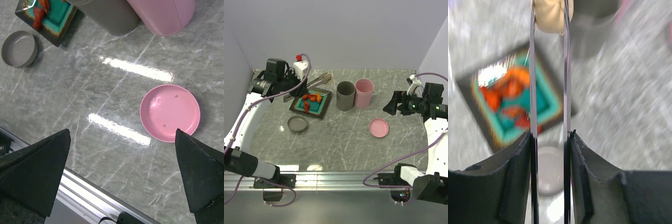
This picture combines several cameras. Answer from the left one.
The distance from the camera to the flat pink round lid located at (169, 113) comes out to 35.3cm.
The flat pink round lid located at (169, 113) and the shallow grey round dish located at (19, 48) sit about 48.4cm from each other.
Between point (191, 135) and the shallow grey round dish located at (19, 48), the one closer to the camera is point (191, 135).
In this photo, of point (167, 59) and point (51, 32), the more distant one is point (51, 32).
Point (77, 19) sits 47.6cm from the camera.
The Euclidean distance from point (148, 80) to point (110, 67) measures 9.9cm.
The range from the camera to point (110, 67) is 42.9cm.
